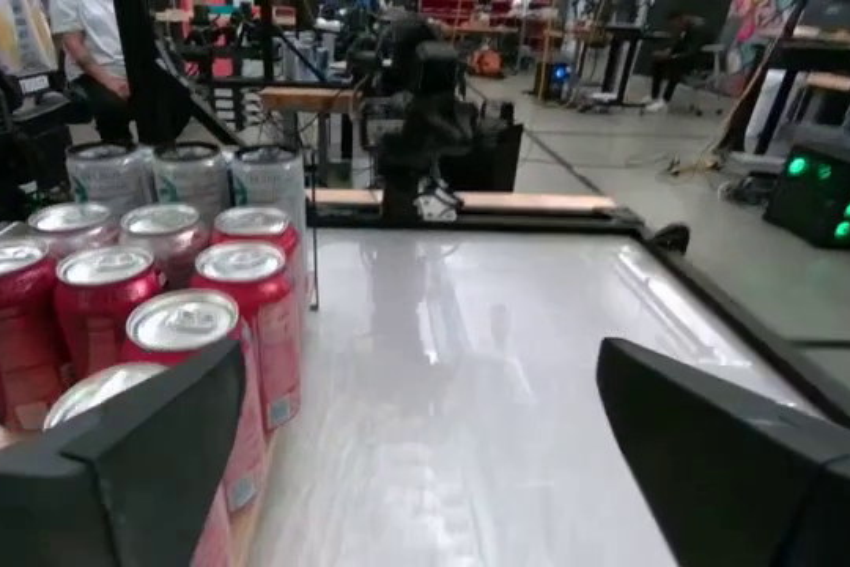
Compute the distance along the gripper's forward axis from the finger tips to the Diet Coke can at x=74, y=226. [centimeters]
25.6 cm.

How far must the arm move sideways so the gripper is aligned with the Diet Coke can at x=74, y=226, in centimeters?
22.3 cm to the left.

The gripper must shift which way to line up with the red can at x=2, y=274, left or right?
Left.

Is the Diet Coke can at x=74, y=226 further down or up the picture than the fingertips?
Up.

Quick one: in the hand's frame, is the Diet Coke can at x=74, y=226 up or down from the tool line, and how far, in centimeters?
3.3 cm down.

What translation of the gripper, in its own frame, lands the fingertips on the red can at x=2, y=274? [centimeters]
22.9 cm to the left, 4.4 cm down, 18.5 cm forward.

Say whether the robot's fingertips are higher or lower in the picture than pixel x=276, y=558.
Higher.

